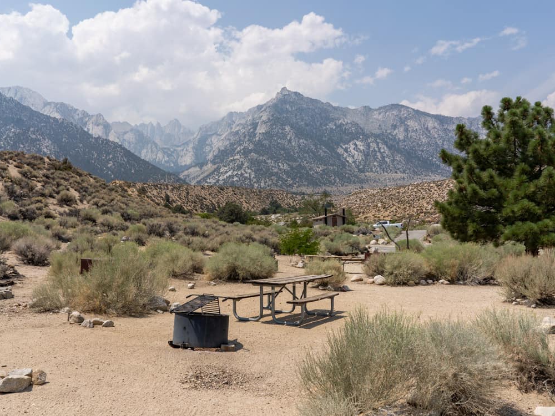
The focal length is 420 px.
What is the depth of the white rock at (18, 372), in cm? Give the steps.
Endpoints: (8, 372), (32, 373)
True size ~ 25.6 cm
Size in the image = sqrt((32 - 8)**2 + (373 - 372)**2) = 24 px
Distance from the camera = focal length * true size / size in the image = 420 * 25.6 / 24 = 448.0 cm
